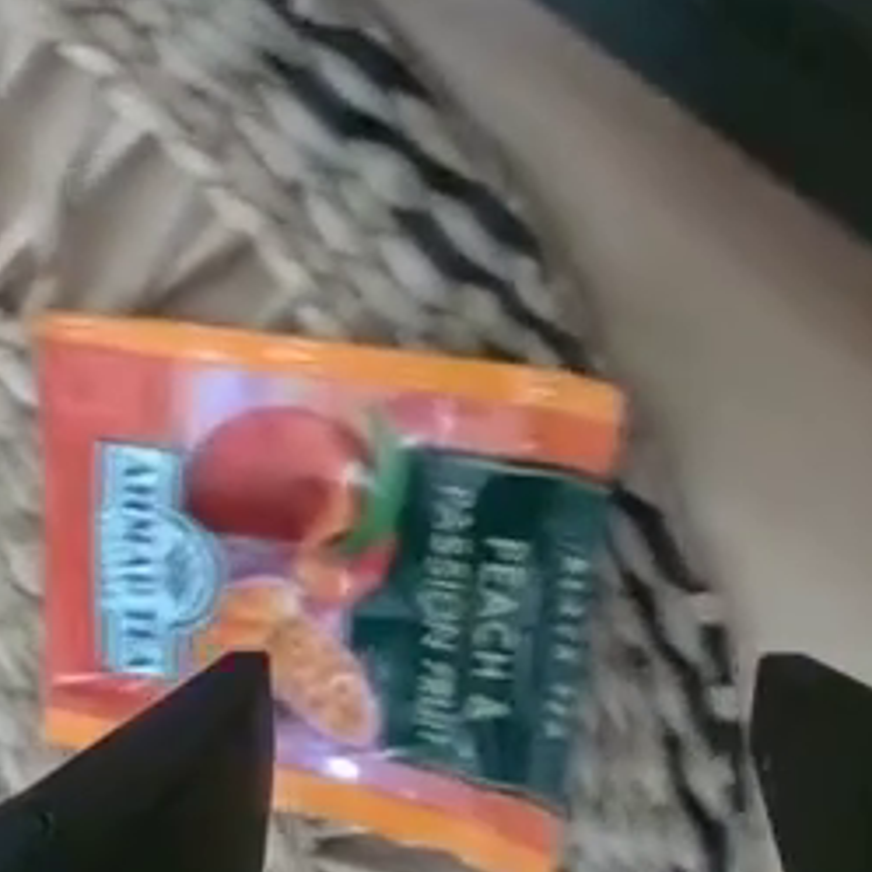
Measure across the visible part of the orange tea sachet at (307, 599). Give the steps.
Physical size ≈ 7.1 cm
Opposite edges: (51, 566), (586, 636)
Apparent size = √((586 − 51)² + (636 − 566)²) = 540 px
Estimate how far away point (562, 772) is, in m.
0.140
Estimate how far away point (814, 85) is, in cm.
10.5
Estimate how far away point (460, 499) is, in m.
0.130
